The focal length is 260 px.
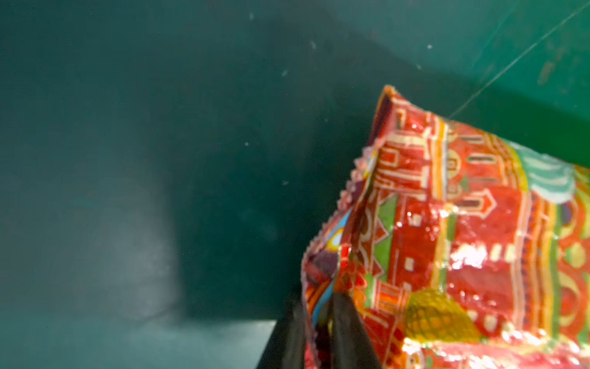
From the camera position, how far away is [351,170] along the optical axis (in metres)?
0.084

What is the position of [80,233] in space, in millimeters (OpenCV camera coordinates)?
(-59, 12, 80)

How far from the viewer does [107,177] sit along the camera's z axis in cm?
7.6

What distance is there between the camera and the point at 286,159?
8.1cm

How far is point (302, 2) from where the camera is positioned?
6.7cm

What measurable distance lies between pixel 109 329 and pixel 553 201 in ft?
0.442

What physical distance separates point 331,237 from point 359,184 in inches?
0.62

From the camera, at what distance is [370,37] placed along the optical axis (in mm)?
72

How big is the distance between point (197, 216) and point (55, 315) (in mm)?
49

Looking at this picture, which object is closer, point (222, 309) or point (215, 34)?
point (215, 34)

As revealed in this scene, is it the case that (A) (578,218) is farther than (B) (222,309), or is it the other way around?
(B) (222,309)

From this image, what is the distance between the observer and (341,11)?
69 mm

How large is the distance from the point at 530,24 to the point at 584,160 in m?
0.062

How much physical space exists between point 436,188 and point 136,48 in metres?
0.082

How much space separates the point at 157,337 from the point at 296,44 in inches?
3.81

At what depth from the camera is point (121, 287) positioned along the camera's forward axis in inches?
3.44

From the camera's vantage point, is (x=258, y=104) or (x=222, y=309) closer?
(x=258, y=104)

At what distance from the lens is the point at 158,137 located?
74 mm

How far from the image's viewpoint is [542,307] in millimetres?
64

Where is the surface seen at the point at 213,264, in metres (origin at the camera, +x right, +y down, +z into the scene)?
(-0.025, 0.023, 0.089)

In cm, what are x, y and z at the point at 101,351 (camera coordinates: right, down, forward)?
(-6.0, 4.9, 9.4)
